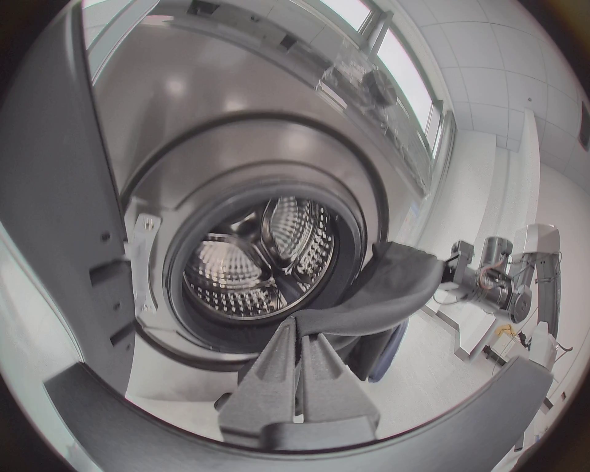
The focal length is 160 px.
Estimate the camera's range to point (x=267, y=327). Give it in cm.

33 cm

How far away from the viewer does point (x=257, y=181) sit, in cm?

16 cm

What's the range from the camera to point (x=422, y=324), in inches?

51 in

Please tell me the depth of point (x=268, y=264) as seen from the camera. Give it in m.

0.56 m

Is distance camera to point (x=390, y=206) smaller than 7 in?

no

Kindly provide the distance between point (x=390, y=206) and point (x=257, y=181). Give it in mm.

250 mm

